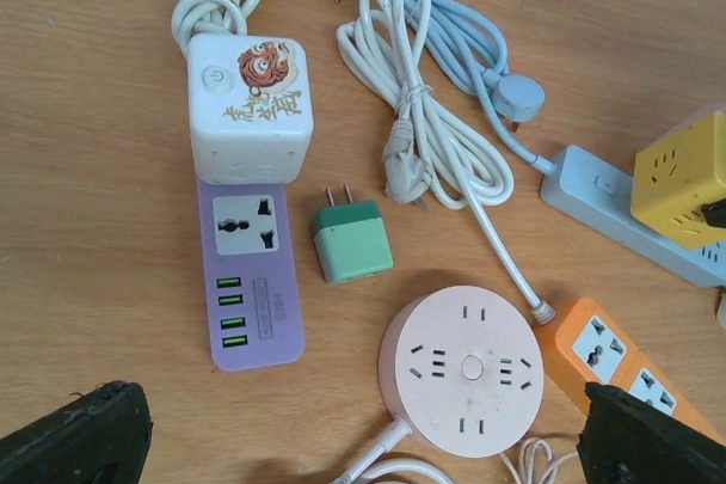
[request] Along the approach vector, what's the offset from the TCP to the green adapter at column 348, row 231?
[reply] It's 18.6 cm.
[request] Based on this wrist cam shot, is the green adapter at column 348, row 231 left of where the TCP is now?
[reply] Yes.
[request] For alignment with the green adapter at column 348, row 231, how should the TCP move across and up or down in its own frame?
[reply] It's 1.0 cm to the left and 4.3 cm down in the gripper's frame.
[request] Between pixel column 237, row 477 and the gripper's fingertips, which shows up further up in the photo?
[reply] The gripper's fingertips are further up in the photo.
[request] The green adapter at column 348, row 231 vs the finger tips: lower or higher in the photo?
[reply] The green adapter at column 348, row 231 is higher in the photo.
